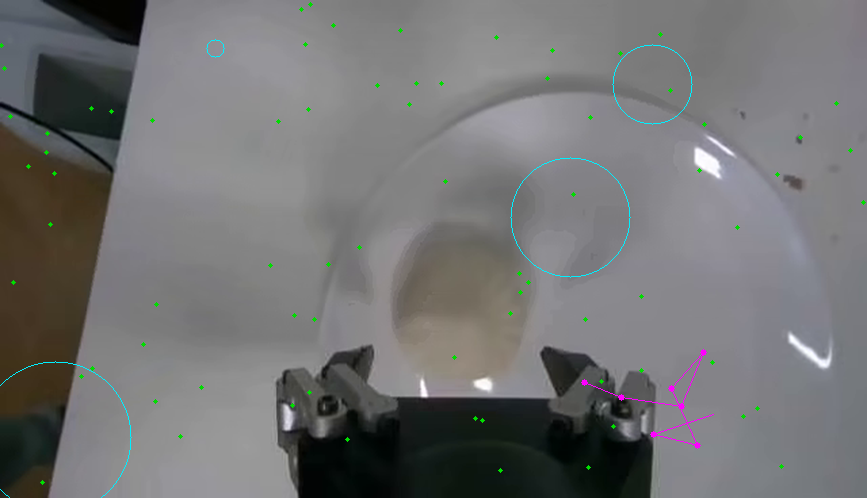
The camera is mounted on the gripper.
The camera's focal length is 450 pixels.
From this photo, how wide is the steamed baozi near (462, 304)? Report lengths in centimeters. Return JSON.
{"estimate_cm": 8.2}

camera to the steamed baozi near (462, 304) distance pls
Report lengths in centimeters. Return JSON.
{"estimate_cm": 27.9}

